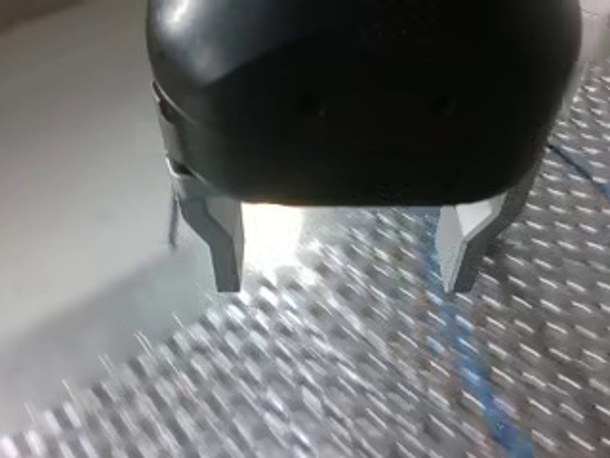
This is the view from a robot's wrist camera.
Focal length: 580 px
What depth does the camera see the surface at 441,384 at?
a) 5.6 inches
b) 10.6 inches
b
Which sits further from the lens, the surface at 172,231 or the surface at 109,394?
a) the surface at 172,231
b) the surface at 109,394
a
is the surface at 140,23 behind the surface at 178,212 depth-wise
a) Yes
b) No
a
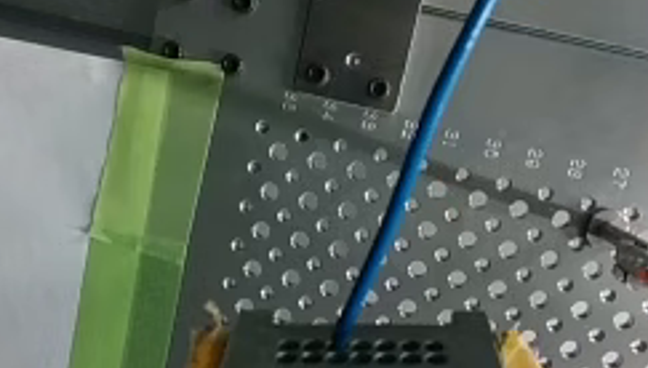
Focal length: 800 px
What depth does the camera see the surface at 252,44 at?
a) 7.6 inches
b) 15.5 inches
b
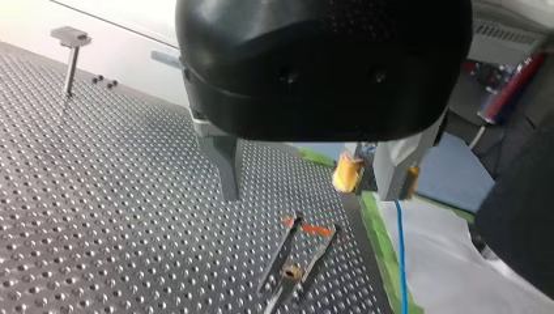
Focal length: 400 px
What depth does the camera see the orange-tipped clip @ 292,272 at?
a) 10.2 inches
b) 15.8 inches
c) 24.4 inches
a
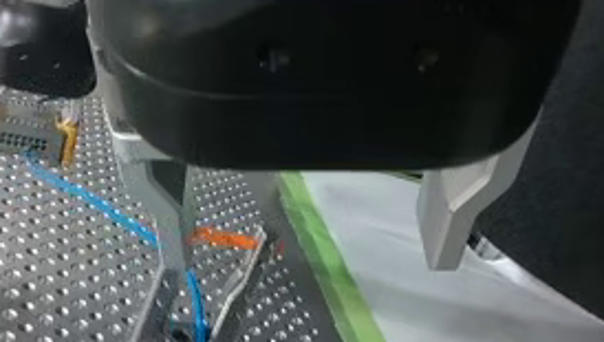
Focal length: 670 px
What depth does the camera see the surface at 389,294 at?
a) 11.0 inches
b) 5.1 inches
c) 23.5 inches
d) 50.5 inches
c
